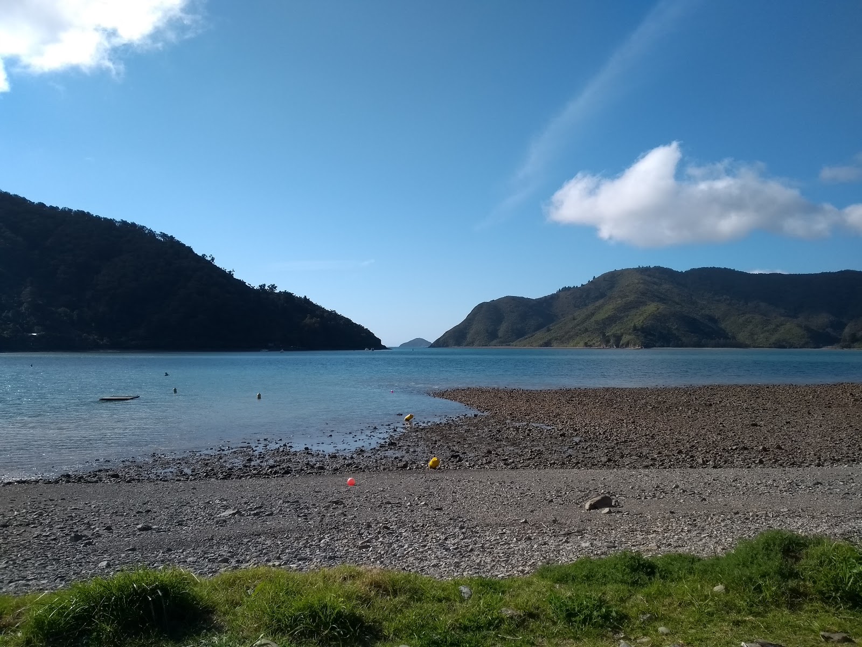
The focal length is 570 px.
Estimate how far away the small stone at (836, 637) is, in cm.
510.2
